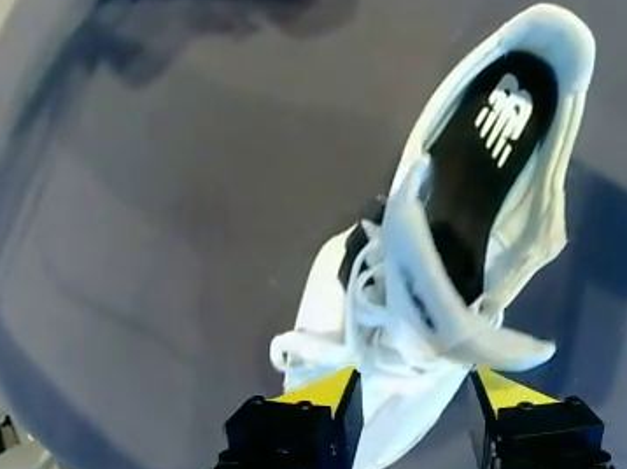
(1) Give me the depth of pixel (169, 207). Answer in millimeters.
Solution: about 273 mm
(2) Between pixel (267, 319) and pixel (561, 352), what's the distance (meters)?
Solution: about 0.215 m
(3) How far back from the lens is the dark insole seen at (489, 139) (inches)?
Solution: about 7.8 in
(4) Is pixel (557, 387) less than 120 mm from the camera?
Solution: no
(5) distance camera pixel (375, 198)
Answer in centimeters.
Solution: about 24.3 cm
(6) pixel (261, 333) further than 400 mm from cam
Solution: no
